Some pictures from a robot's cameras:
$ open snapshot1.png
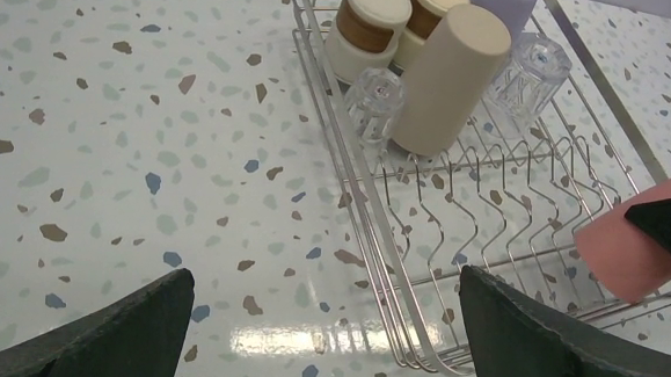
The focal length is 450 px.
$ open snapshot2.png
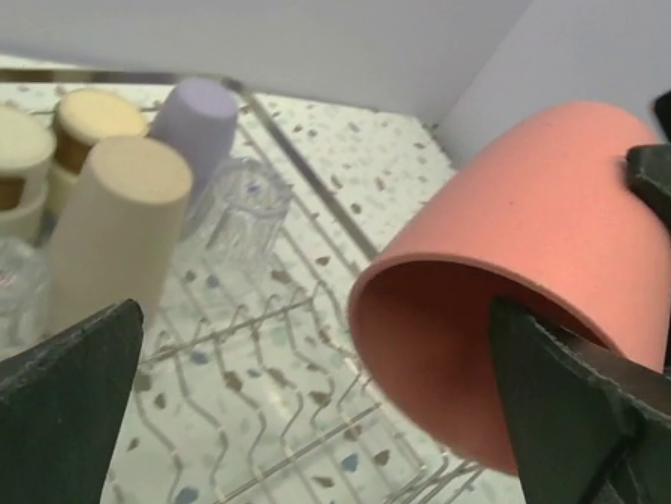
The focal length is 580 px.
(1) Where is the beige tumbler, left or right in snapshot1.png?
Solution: right
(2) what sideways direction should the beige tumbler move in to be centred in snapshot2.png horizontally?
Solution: right
